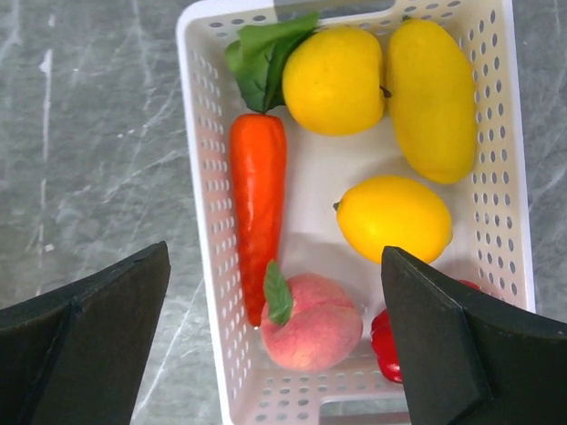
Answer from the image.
To slide the carrot toward the yellow lemon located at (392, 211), which way do I push it, left or right, from the camera's view? Answer: right
Laying a cloth over one half of the frame, left or right, which half leaves the yellow lemon uncovered? Answer: left
If the image is covered over from the bottom upward, is the yellow lemon hidden before the carrot? Answer: yes
